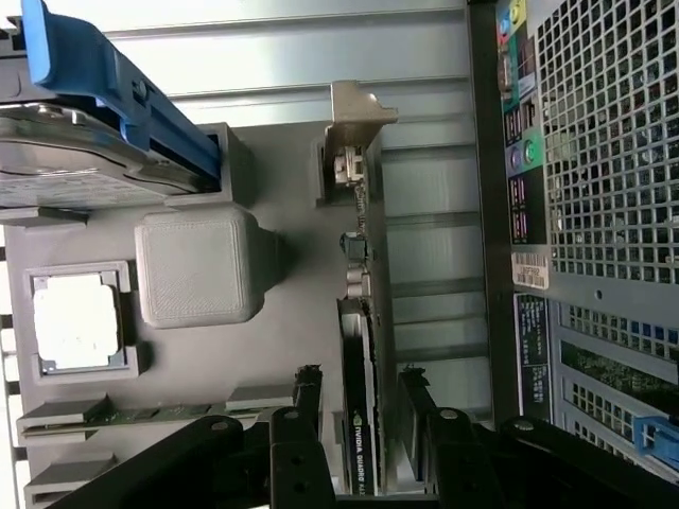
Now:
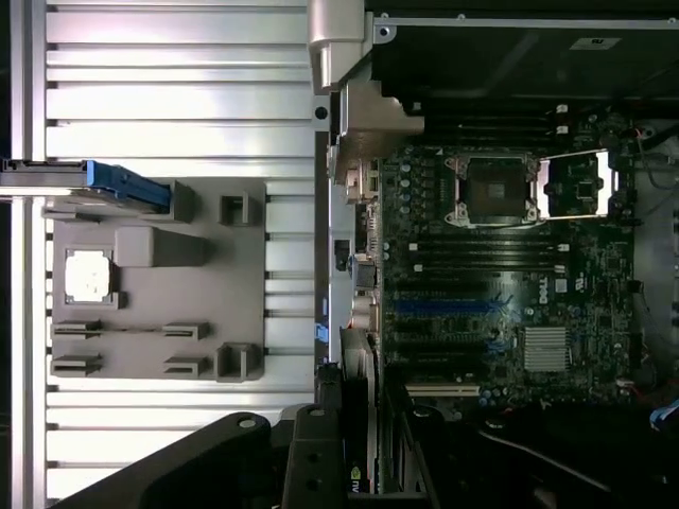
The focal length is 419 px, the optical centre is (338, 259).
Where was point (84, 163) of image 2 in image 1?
[16, 28]
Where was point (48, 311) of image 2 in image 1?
[10, 385]
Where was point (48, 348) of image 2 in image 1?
[17, 449]
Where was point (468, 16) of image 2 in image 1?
out of view
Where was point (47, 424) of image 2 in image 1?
out of view
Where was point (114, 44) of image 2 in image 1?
out of view
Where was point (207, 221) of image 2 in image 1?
[279, 202]
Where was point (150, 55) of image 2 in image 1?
out of view
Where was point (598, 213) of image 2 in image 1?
out of view
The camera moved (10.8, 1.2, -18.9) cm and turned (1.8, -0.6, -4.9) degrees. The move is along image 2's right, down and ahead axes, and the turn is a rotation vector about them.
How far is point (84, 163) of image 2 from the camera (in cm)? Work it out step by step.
Same point in image 1: (16, 28)
Lens distortion: small
Corrected for the turn = (16, 28) rotated by (-1.8, 0.6, 4.9) degrees = (48, 21)
Shift in y = 21 - 163 = -142 px
Pixels from centre = 21 - 259 = -238 px
Depth = (focal length · move down - pixels from centre · move ahead) / shift = (419 · 1.2 - (-238) · (-18.9)) / (-142) = (502.8 - 4498.2) / (-142) = -3995.4 / (-142) = 28.1 cm
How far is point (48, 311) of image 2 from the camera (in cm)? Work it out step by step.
Same point in image 1: (10, 385)
Lens distortion: small
Corrected for the turn = (10, 385) rotated by (-1.8, 0.6, 4.9) degrees = (4, 370)
Shift in y = 370 - 311 = 59 px
Pixels from centre = 370 - 259 = 111 px
Depth = (focal length · move down - pixels from centre · move ahead) / shift = (419 · 1.2 - 111 · (-18.9)) / 59 = (502.8 - (-2097.9)) / 59 = 2600.7 / 59 = 44.1 cm
